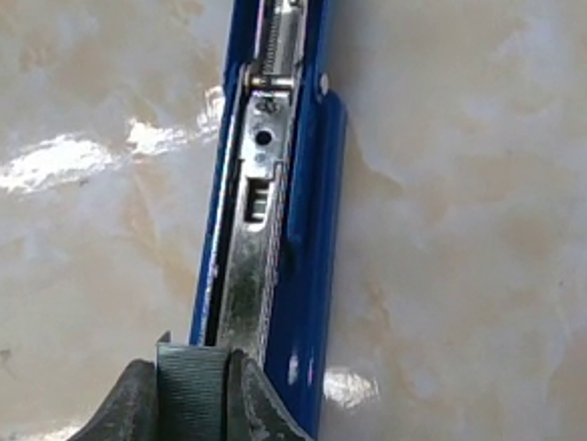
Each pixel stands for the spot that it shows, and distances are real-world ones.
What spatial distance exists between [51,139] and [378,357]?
0.375 feet

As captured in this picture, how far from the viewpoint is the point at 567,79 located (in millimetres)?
212

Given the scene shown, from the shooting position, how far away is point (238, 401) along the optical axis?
119 mm

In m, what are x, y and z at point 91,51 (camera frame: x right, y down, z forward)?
(-0.061, -0.051, 0.236)

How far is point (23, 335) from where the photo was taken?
0.708ft

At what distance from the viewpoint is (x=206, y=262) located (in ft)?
0.62

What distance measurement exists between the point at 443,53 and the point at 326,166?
4.8 cm

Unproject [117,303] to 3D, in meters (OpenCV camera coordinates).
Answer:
(-0.049, 0.023, 0.214)

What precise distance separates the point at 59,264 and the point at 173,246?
0.03 metres

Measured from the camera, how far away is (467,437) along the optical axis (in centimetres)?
19.2

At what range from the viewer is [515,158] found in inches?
8.21

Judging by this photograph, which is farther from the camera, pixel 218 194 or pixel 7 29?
pixel 7 29

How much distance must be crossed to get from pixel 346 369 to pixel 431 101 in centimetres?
7.4

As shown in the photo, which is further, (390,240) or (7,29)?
(7,29)

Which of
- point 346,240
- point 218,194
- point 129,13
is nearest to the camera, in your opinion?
point 218,194

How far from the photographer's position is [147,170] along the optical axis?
22.3cm

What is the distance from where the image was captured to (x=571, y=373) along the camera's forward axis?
0.633 feet

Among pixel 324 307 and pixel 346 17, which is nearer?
pixel 324 307

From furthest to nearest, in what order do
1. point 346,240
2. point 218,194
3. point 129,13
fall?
1. point 129,13
2. point 346,240
3. point 218,194

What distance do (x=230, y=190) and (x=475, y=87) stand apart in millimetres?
73

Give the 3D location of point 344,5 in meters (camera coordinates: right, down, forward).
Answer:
(0.014, -0.060, 0.227)

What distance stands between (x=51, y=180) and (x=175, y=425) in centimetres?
11.2

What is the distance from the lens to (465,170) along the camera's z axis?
210mm
